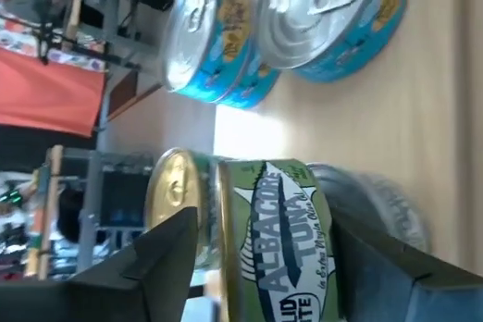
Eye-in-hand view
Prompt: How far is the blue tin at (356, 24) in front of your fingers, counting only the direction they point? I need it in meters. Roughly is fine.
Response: 0.06 meters from the fingertips.

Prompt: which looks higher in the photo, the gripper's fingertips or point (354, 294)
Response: In the photo, the gripper's fingertips appear higher than point (354, 294).

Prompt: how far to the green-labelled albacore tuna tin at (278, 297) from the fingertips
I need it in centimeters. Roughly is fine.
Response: I estimate 3 centimeters.

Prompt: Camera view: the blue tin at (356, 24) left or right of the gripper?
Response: My answer: right.

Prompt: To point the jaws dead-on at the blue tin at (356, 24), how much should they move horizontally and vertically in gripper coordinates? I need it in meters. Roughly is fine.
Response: Move the gripper 0.05 meters right and 0.07 meters up.

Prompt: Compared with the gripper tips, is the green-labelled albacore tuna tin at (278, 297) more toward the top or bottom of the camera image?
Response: The green-labelled albacore tuna tin at (278, 297) is nearer the bottom of the camera image than the gripper tips.

